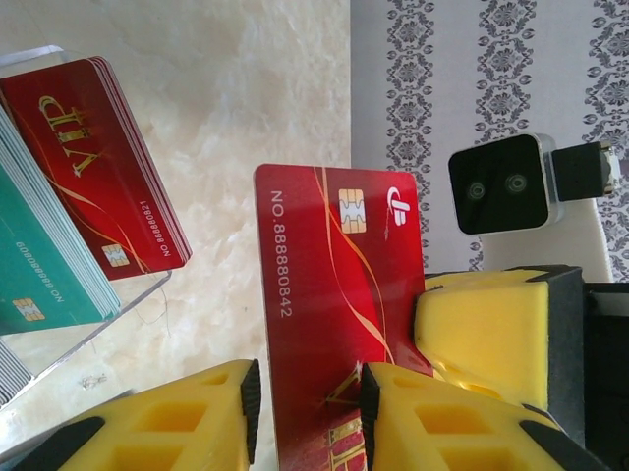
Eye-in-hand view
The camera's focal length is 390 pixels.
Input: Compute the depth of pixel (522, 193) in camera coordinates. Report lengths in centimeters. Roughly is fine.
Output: 16
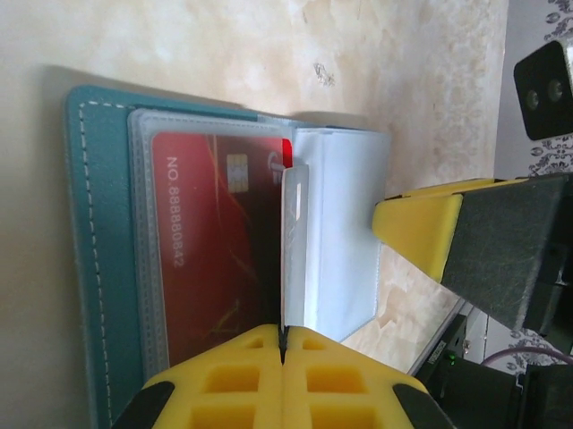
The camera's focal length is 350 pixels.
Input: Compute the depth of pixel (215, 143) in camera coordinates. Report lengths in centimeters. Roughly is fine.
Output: 9
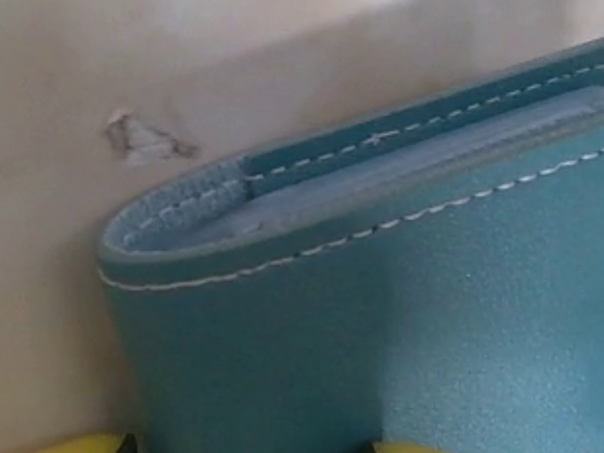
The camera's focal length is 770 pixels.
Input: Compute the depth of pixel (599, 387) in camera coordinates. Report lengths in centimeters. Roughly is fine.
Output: 11
